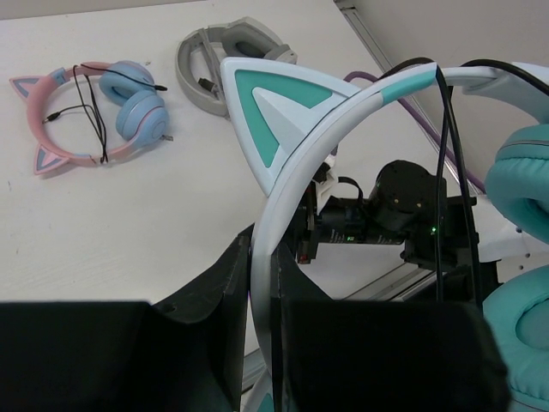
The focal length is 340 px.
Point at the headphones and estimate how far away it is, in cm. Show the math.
Position in the image: (244, 38)
Edge pixels: (184, 93), (268, 28)
Size in the image = √((268 − 184)² + (93 − 28)²) = 106 px
Physical size ≈ 20.4 cm
Distance from the camera = focal length × physical size ÷ size in the image = 340 × 20.4 ÷ 106 = 65.4 cm
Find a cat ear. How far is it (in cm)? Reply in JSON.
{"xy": [46, 160], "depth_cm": 49.6}
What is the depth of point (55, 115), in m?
0.542
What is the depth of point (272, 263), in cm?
11.4
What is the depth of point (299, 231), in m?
0.392
